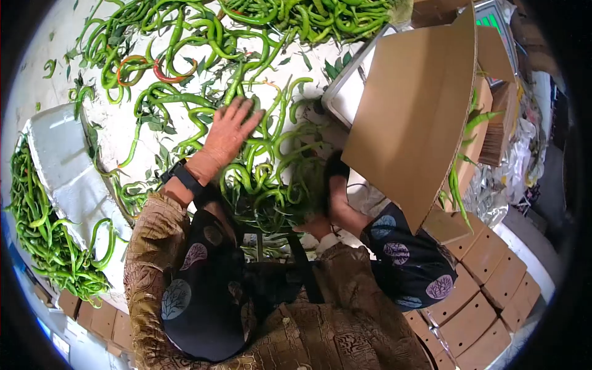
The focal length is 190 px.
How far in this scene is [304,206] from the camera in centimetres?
58.3

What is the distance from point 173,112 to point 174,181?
247 millimetres

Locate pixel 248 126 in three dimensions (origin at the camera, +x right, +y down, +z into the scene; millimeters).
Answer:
(-89, -103, 395)

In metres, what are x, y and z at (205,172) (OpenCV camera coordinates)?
(-0.154, -0.004, 0.325)

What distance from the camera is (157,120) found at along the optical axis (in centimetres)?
40.2

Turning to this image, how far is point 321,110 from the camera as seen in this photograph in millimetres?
502

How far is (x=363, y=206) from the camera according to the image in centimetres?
68.3

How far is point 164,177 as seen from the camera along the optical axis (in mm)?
322

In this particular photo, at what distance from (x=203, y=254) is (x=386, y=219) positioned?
41.0 centimetres

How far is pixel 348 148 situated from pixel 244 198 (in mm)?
336

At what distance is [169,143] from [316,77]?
1.439 feet

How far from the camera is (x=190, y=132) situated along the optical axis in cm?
44.5

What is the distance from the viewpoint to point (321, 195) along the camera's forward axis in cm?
58.2

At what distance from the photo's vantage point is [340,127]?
54.9cm

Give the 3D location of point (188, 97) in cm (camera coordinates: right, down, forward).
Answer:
(-24.3, -18.4, 38.4)

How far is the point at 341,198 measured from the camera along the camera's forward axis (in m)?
0.553
